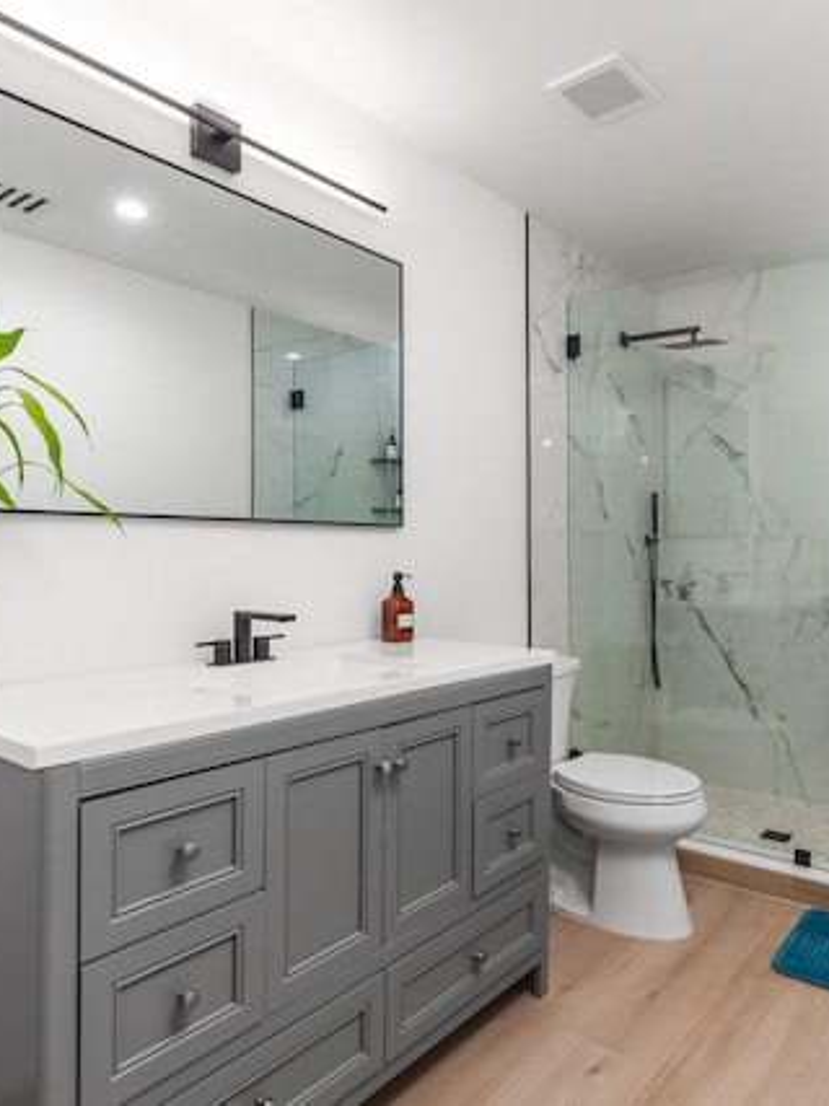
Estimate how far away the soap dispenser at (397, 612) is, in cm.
213.7
